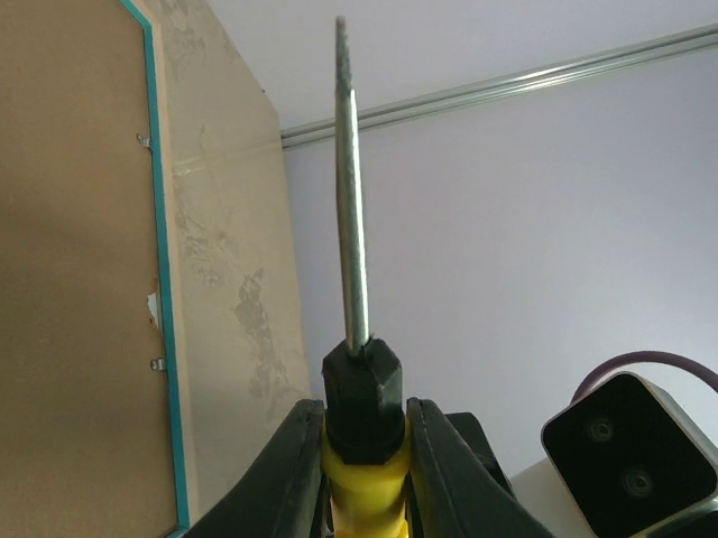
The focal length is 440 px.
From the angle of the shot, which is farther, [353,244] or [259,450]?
[259,450]

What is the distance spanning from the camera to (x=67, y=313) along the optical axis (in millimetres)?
242

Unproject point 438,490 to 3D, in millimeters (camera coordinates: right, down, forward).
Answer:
(11, 31, 62)

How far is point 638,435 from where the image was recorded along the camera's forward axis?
0.460 feet

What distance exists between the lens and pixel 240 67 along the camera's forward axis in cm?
66.8

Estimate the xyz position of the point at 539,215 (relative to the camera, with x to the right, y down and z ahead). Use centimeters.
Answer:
(31.1, -9.5, 76.1)

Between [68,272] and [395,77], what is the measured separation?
667 mm

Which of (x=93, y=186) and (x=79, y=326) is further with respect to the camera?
(x=93, y=186)

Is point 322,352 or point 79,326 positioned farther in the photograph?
point 322,352

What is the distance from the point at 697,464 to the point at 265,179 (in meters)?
0.633

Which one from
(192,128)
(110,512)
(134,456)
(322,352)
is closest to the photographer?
(110,512)

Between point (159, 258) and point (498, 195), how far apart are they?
0.611 meters

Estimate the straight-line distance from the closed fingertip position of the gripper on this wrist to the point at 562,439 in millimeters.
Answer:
99

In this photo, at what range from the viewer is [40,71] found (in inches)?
10.09

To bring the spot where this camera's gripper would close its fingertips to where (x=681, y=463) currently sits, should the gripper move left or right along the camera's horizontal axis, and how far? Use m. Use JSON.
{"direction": "right", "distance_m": 0.095}

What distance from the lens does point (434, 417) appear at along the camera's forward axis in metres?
0.081

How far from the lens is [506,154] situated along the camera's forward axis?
79.7 cm

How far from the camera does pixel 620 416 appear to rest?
14.6cm

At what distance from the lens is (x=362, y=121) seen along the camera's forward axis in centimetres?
84.9

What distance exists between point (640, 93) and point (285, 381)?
0.781 meters

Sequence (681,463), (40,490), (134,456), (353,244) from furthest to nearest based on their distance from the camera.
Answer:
1. (134,456)
2. (40,490)
3. (681,463)
4. (353,244)

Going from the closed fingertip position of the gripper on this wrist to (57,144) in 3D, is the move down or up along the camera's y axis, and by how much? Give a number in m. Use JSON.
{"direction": "up", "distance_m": 0.109}

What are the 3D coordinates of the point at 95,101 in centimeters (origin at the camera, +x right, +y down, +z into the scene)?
(-18.4, -11.8, 30.2)

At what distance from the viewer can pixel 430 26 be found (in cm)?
66.9

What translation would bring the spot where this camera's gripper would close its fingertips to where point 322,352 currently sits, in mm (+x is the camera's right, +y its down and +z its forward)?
(-68, 110, 673)

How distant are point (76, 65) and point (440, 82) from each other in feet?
2.111

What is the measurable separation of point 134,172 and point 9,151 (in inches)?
4.22
